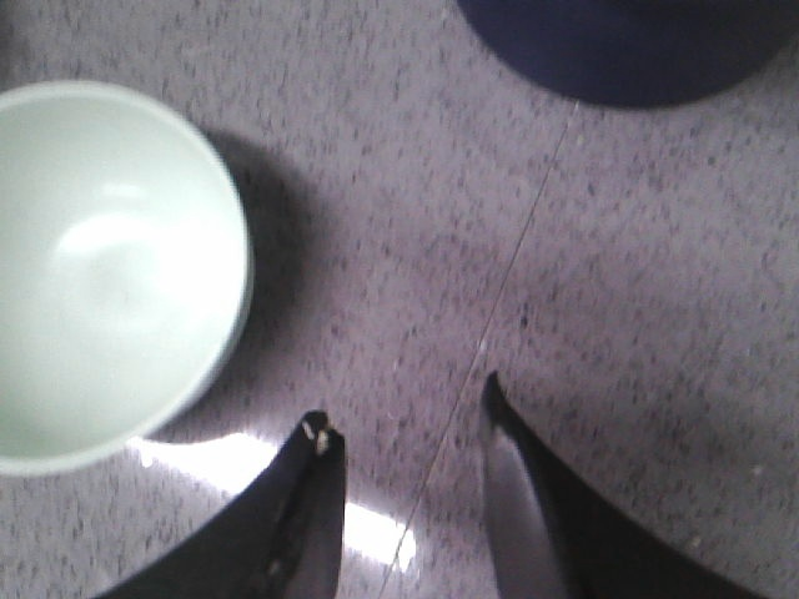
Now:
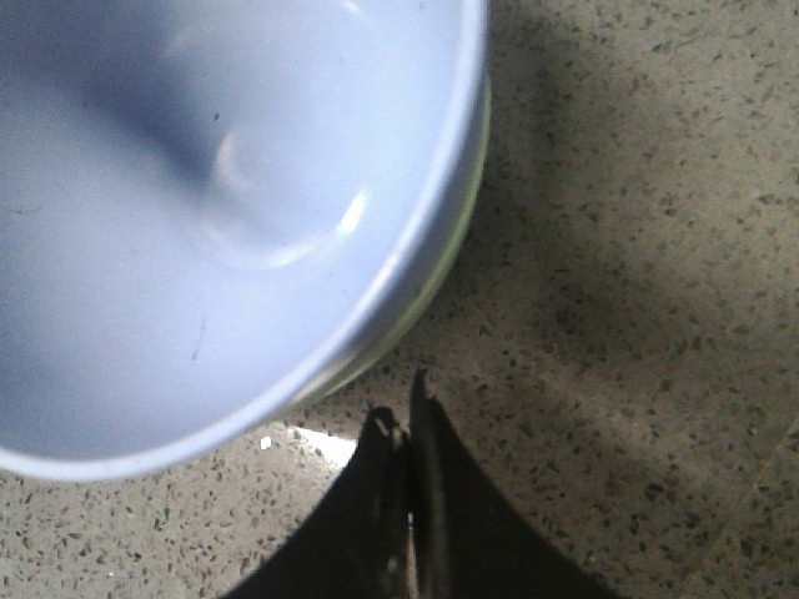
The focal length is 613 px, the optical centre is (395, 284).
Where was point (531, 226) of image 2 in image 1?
[305, 275]
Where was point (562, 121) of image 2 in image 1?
[314, 202]
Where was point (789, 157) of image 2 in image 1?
[449, 209]
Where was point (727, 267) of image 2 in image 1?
[424, 282]
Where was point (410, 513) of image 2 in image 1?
on the gripper
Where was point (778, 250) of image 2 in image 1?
[450, 266]
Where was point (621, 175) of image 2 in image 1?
[355, 233]
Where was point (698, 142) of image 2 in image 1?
[397, 206]
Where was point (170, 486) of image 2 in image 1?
[81, 508]
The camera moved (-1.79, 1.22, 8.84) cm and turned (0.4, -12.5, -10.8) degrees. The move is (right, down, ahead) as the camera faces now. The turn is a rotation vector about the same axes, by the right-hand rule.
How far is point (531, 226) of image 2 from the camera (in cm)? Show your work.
Same point in image 1: (305, 275)
Lens distortion: small
Without the rotation = (305, 275) rotated by (-0.4, 12.5, 10.8) degrees = (442, 275)
Disparity in x = 442 − 531 = -89 px
Pixels from centre = 442 − 395 = 47 px
Depth = (focal length × move right − pixels from centre × move ahead) / disparity = (613 × (-1.79) − 47 × 8.84) / (-89) = (-1097.27 − 415.48) / (-89) = -1512.75 / (-89) = 17.0 cm
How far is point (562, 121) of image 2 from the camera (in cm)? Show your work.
Same point in image 1: (314, 202)
Lens distortion: small
Without the rotation = (314, 202) rotated by (-0.4, 12.5, 10.8) degrees = (464, 205)
Disparity in x = 464 − 562 = -98 px
Pixels from centre = 464 − 395 = 69 px
Depth = (focal length × move right − pixels from centre × move ahead) / disparity = (613 × (-1.79) − 69 × 8.84) / (-98) = (-1097.27 − 609.96) / (-98) = -1707.23 / (-98) = 17.4 cm
